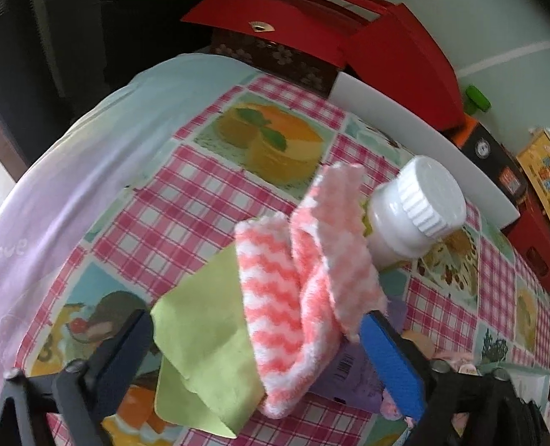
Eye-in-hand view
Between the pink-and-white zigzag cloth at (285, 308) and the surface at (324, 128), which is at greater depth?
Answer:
The surface at (324, 128).
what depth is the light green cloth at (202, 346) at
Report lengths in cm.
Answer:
The light green cloth at (202, 346) sits about 14.3 cm away.
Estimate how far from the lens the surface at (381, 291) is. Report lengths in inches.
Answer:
The camera is 6.1 in from the surface at (381, 291).
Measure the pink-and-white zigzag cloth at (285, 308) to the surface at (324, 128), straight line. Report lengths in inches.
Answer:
About 8.4 in.
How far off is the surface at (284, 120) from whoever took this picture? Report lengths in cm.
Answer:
The surface at (284, 120) sits about 26.9 cm away.
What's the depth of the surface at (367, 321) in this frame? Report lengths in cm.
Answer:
I'd say 10.1 cm.
